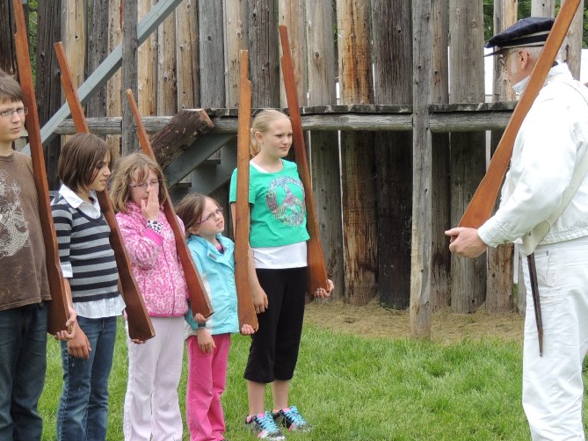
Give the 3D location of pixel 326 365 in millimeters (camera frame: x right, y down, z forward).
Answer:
(205, 916, 6074)

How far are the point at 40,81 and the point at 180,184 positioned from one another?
1.72 meters

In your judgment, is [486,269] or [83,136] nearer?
[83,136]

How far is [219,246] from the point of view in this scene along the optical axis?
4.85m

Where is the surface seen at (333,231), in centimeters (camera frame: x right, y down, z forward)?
(32, 9, 786)

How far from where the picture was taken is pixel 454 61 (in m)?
7.00

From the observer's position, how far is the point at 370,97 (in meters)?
7.37

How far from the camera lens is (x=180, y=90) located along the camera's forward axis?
811 cm

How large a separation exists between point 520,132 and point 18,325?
2079mm

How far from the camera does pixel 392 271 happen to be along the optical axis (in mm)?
7602

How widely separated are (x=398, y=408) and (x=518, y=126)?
2088 millimetres

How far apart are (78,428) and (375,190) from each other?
13.2 ft

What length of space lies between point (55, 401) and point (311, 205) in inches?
73.1

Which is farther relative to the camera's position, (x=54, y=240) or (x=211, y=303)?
(x=211, y=303)

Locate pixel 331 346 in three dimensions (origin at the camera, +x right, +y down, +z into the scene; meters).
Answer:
(0.25, 0.85, 6.47)

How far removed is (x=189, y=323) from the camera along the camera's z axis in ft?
14.9

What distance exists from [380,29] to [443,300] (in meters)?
2.14

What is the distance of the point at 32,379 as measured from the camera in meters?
3.89

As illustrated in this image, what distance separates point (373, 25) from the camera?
288 inches

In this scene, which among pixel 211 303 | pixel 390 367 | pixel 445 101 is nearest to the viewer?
pixel 211 303

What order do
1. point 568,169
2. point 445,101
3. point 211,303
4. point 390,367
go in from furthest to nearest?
1. point 445,101
2. point 390,367
3. point 211,303
4. point 568,169

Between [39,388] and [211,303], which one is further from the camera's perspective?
[211,303]

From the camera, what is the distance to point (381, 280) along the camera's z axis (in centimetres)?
766
